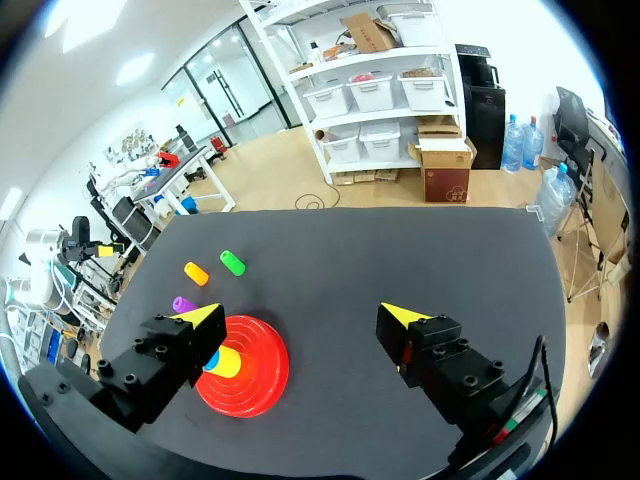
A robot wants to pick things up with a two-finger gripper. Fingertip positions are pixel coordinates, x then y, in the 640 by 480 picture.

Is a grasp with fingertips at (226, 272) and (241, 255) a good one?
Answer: Yes

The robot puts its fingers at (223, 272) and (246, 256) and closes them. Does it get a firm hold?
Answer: Yes

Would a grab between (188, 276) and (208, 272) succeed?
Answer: Yes

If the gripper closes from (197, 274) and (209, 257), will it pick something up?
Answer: No

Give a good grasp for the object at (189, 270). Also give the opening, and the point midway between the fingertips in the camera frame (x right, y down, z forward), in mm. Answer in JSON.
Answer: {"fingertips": [[191, 283], [204, 266]], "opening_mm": 52, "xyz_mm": [-252, 94, 432]}

